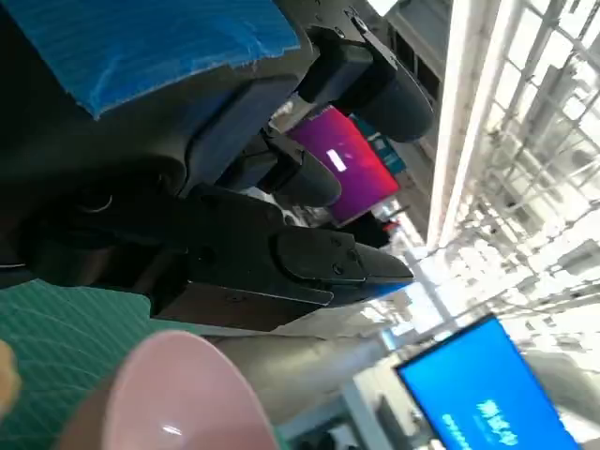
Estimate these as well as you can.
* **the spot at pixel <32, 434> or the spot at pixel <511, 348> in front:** the spot at pixel <32, 434>
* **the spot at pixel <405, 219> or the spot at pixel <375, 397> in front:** the spot at pixel <375, 397>
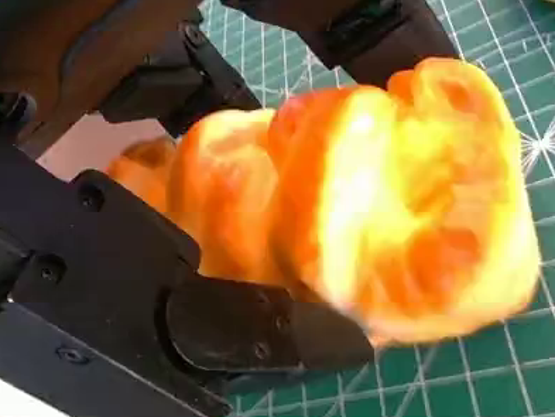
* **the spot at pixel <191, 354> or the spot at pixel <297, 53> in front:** the spot at pixel <191, 354>
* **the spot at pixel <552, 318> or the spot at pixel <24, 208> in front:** the spot at pixel <24, 208>
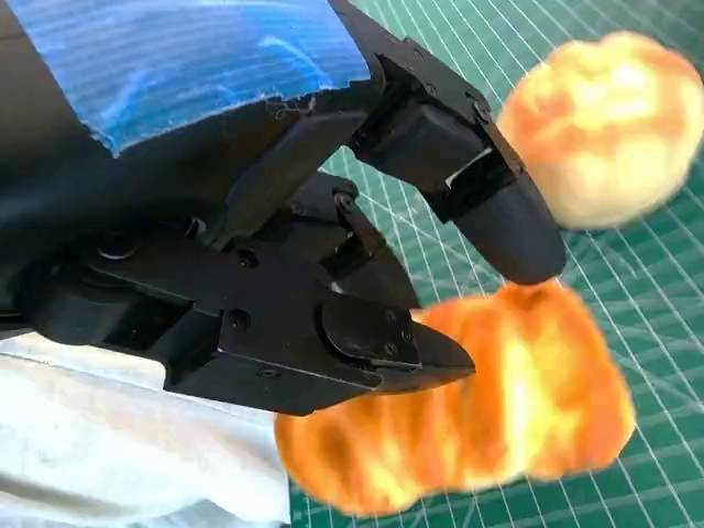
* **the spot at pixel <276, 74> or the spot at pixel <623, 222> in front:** the spot at pixel <276, 74>
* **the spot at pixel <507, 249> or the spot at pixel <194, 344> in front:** the spot at pixel <194, 344>
